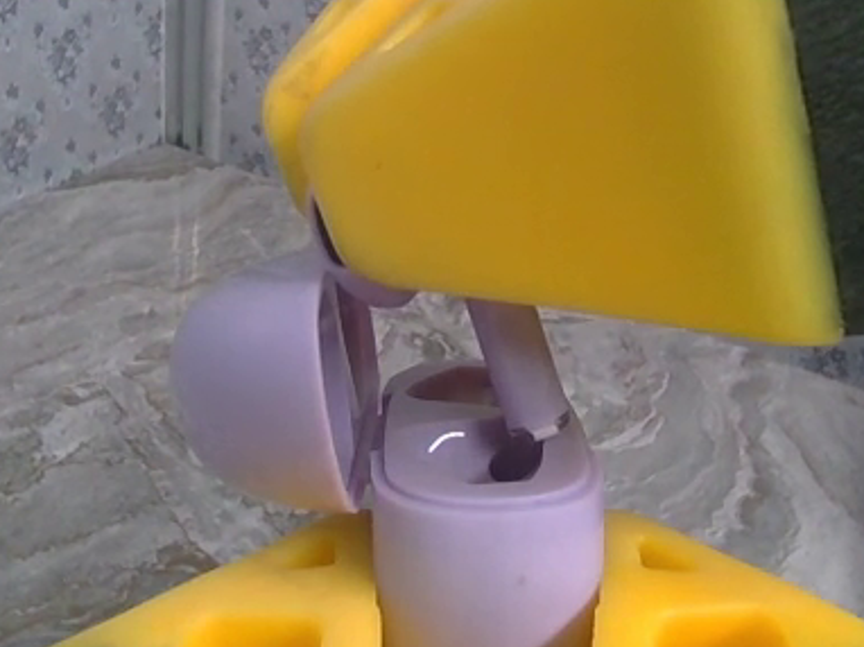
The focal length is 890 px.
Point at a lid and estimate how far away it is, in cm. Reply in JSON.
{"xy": [274, 351], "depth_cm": 7.1}
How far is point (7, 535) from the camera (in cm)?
43.1
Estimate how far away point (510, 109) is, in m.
0.06
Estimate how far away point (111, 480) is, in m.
0.47
